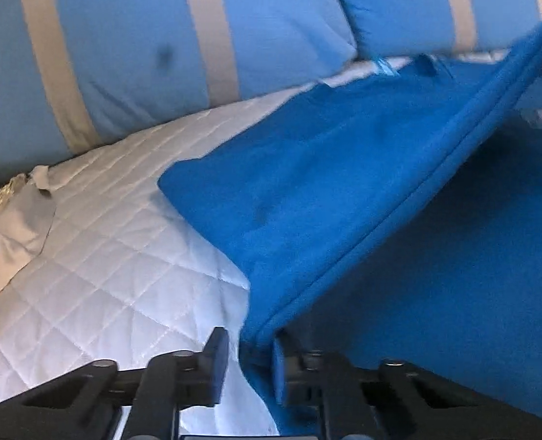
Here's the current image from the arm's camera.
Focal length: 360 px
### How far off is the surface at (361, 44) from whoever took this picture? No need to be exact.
47 cm

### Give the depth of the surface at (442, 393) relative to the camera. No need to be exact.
8 cm

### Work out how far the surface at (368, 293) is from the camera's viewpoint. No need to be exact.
17 cm

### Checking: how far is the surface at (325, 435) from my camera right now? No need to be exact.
6 cm

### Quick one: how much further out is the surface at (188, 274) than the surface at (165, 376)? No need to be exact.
15 cm

